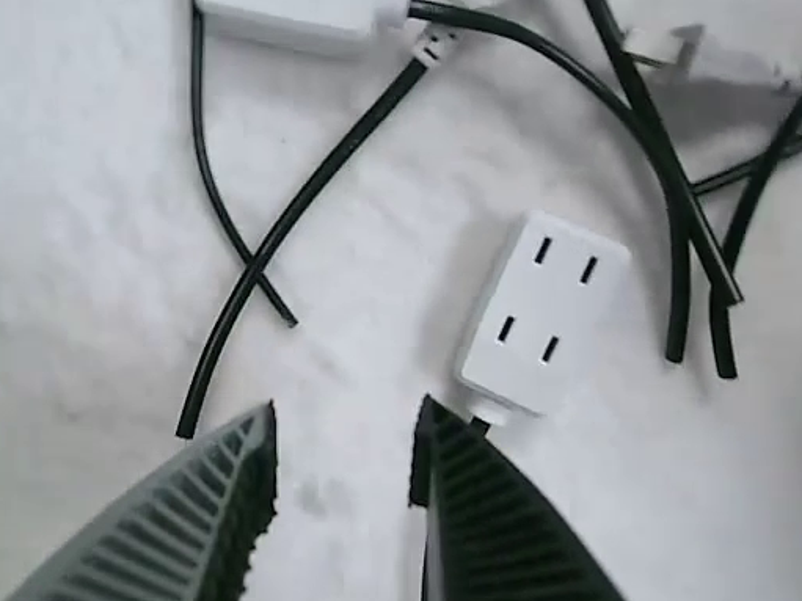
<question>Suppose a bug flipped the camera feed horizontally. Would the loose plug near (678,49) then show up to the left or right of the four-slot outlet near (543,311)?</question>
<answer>left</answer>
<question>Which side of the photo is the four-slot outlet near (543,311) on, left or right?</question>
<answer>right</answer>
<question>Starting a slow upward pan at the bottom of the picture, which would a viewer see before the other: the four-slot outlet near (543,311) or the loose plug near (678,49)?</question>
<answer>the four-slot outlet</answer>
